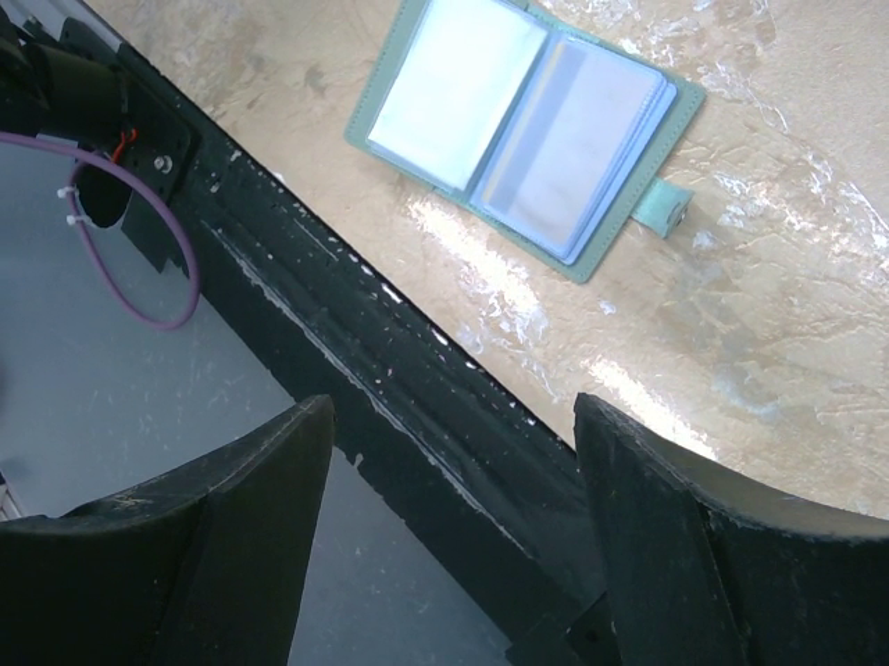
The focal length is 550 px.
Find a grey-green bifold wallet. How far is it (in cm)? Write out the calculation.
Pixel: (529, 121)
Opposite edges: (487, 221), (580, 32)
Apparent size = sqrt((580 - 487)^2 + (221 - 32)^2) = 211 px
True size ≈ 10.0 cm
Depth = focal length * true size / apparent size = 550 * 10.0 / 211 = 26.1 cm
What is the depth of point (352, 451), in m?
0.36
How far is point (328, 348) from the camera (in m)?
0.36
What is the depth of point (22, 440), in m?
0.59
